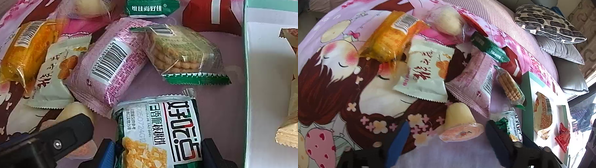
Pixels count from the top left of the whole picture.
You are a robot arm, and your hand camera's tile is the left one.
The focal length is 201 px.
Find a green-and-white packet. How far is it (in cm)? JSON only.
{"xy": [160, 148], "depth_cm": 11.2}
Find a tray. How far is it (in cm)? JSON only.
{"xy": [256, 68], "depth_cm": 15.4}
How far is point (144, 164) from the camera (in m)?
0.11
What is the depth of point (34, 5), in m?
0.33
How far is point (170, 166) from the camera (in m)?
0.11
